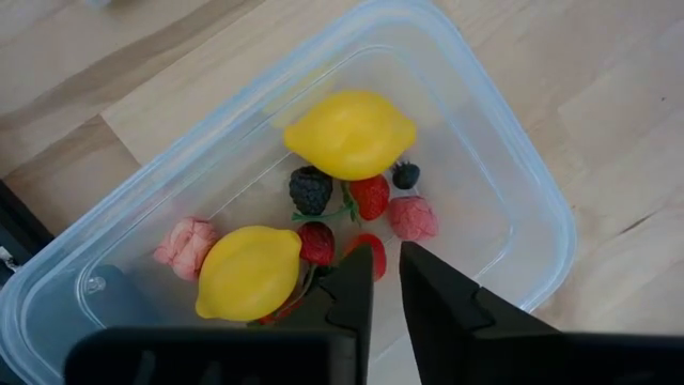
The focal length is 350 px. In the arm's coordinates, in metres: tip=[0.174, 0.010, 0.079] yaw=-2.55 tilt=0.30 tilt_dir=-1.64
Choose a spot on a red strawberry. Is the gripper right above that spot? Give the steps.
Red strawberry: at (316, 252)
Going straight down, the gripper lands at: (335, 213)
Gap right in the picture ≈ -0.012 m
Gap up in the picture ≈ -0.018 m
Picture right, in the arm's axes = (cos(yaw), sin(yaw)) = (cos(-2.55), sin(-2.55)) = (-0.830, -0.558)
Picture up, in the arm's axes = (-sin(yaw), cos(yaw)) = (0.558, -0.830)
Move = gap right * picture right + gap up * picture up = -0.012 * (-0.830, -0.558) + (-0.018) * (0.558, -0.830) = (0.000, 0.022) m
New position = tip + move = (0.174, 0.010) + (0.000, 0.022) = (0.174, 0.032) m
Length of the move = sqrt(0.000^2 + 0.022^2) = 0.022 m
Lined up (within 0.02 m)? 0.022 >= 0.02, so no
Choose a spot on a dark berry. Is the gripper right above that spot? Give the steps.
Dark berry: at (310, 182)
Going straight down, the gripper lands at: (335, 213)
Gap right in the picture ≈ -0.015 m
Gap up in the picture ≈ 0.019 m
Picture right, in the arm's axes = (cos(yaw), sin(yaw)) = (cos(-2.55), sin(-2.55)) = (-0.830, -0.558)
Picture up, in the arm's axes = (-sin(yaw), cos(yaw)) = (0.558, -0.830)
Move = gap right * picture right + gap up * picture up = -0.015 * (-0.830, -0.558) + 0.019 * (0.558, -0.830) = (0.023, -0.007) m
New position = tip + move = (0.174, 0.010) + (0.023, -0.007) = (0.197, 0.003) m
Length of the move = sqrt(0.023^2 + (-0.007)^2) = 0.024 m
Lined up (within 0.02 m)? 0.024 >= 0.02, so no
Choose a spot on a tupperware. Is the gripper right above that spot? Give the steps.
Tupperware: at (93, 285)
Going straight down, the gripper lands at: (335, 213)
Gap right in the picture ≈ -0.112 m
Gap up in the picture ≈ -0.023 m
Picture right, in the arm's axes = (cos(yaw), sin(yaw)) = (cos(-2.55), sin(-2.55)) = (-0.830, -0.558)
Picture up, in the arm's axes = (-sin(yaw), cos(yaw)) = (0.558, -0.830)
Move = gap right * picture right + gap up * picture up = -0.112 * (-0.830, -0.558) + (-0.023) * (0.558, -0.830) = (0.080, 0.082) m
New position = tip + move = (0.174, 0.010) + (0.080, 0.082) = (0.254, 0.092) m
Length of the move = sqrt(0.080^2 + 0.082^2) = 0.115 m
Lined up (within 0.02 m)? 0.115 >= 0.02, so no
